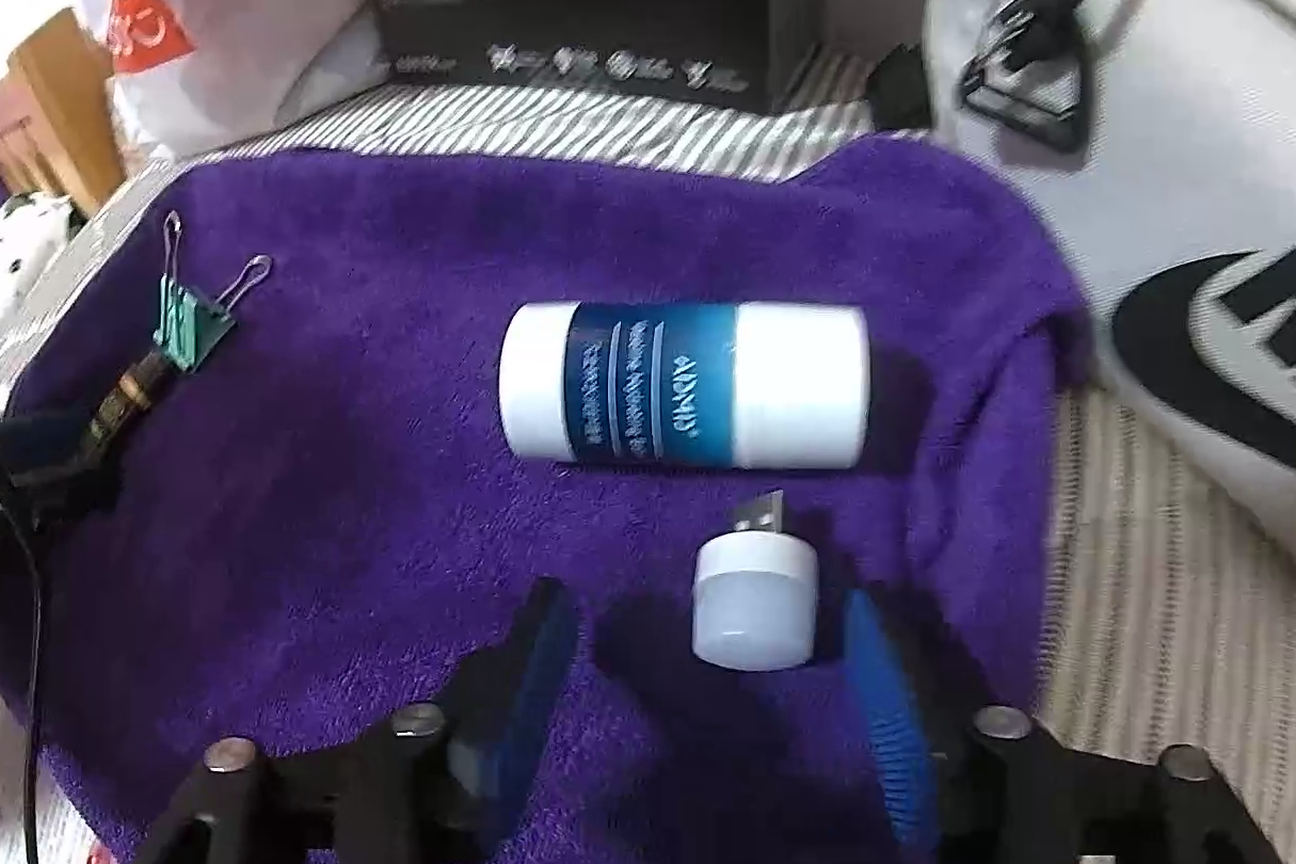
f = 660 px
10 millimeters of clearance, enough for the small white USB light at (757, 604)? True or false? false
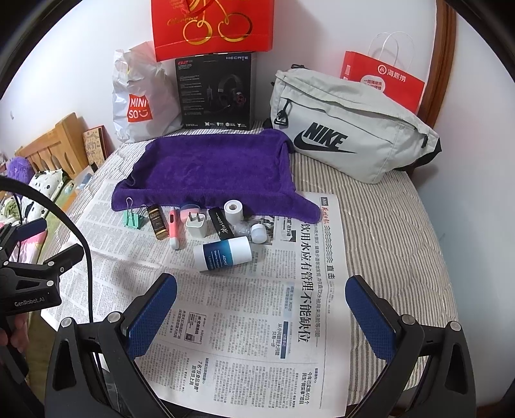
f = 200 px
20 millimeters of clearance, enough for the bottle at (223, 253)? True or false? false
